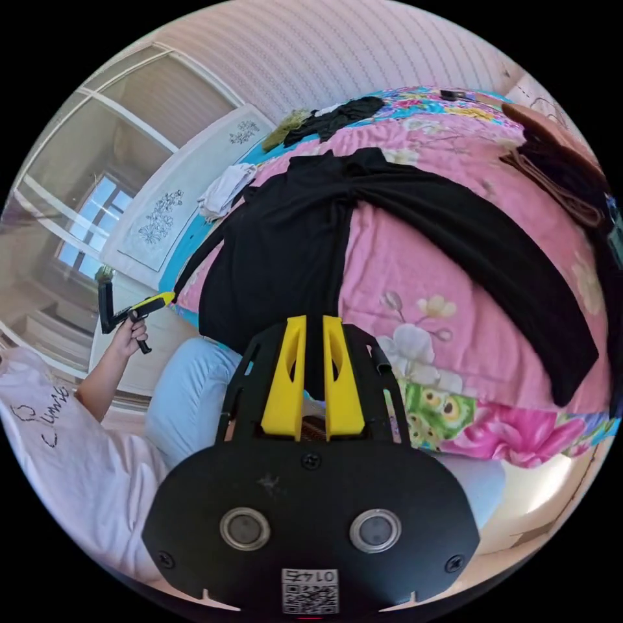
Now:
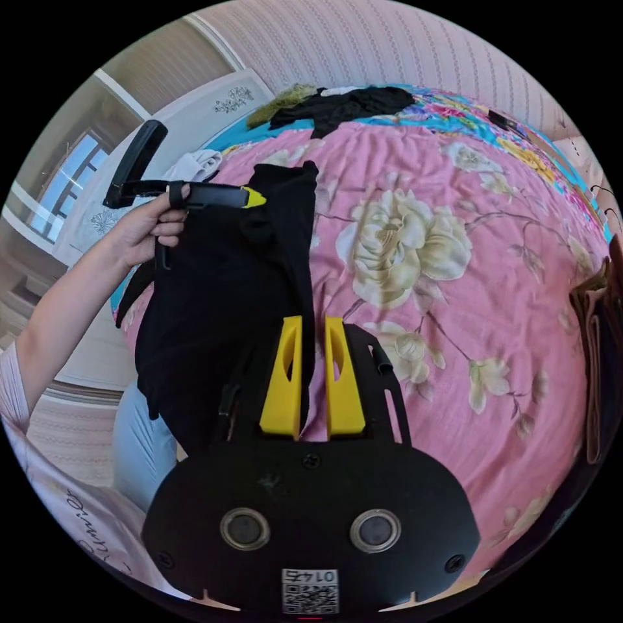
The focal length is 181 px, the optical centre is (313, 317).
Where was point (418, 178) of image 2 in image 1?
[387, 141]
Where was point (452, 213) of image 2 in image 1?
[407, 149]
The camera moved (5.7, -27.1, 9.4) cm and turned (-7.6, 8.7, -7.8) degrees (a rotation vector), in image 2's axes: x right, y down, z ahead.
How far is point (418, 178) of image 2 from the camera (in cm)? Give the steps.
Same point in image 1: (387, 141)
Lens distortion: too large to triangulate
Depth by eye ≈ 19.8 cm
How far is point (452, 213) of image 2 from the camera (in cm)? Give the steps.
Same point in image 1: (407, 149)
Lens distortion: too large to triangulate
Depth by eye ≈ 17.0 cm
